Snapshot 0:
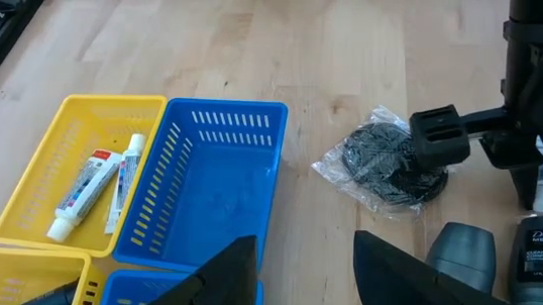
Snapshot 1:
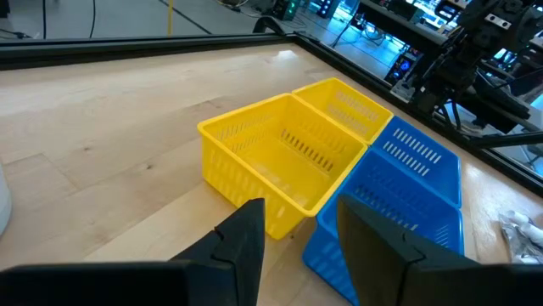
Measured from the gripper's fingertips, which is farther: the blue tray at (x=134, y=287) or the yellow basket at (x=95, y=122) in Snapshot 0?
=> the yellow basket
